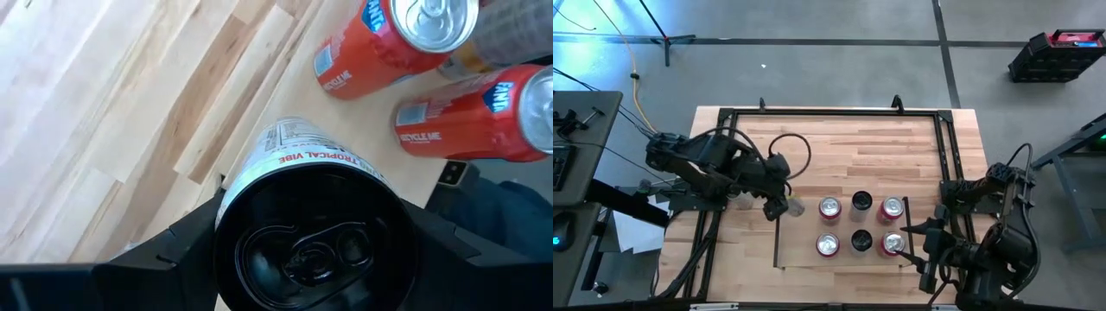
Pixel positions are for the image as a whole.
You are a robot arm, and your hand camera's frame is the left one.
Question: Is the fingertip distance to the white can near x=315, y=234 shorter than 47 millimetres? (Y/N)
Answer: Y.

